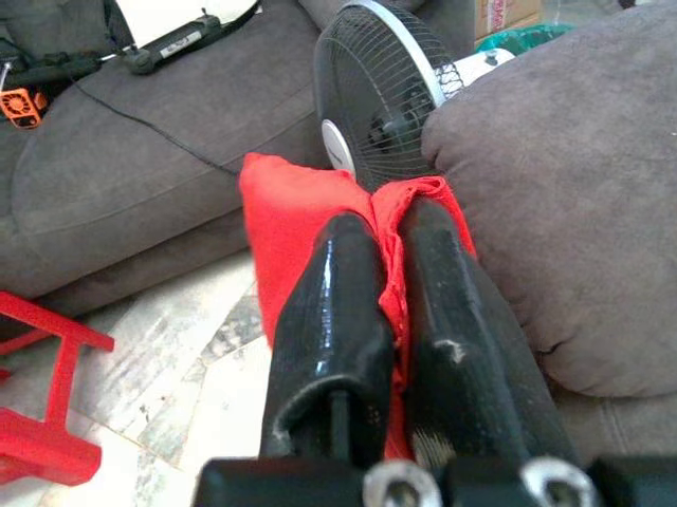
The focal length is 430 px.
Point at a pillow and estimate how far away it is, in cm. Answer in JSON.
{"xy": [553, 152], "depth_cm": 28.2}
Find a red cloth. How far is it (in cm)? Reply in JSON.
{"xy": [292, 200], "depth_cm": 11.2}
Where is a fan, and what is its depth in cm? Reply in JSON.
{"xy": [384, 71], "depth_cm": 48.4}
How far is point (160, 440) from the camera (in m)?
0.84
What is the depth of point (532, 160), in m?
0.29
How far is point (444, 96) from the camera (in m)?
0.45
